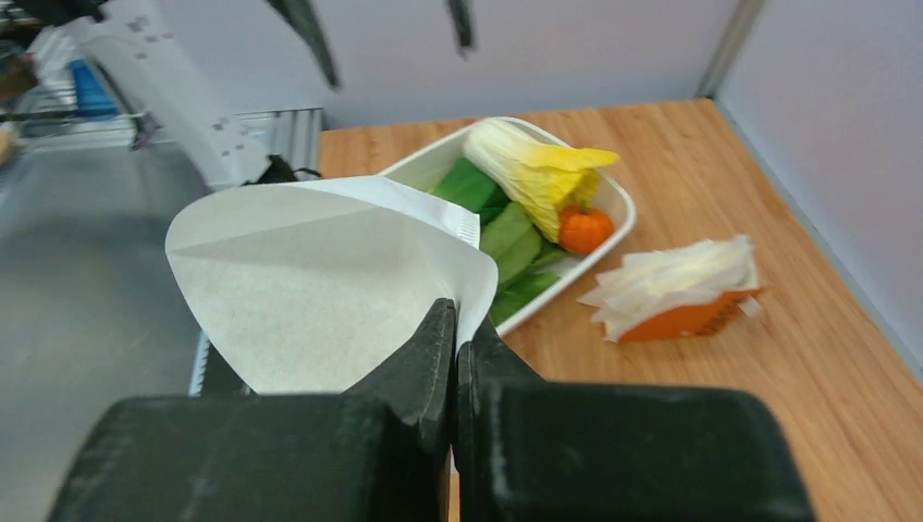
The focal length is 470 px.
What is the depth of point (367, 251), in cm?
15.4
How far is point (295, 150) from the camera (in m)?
0.771
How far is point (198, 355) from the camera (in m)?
0.556
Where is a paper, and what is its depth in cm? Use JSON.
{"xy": [316, 263], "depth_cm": 15.3}
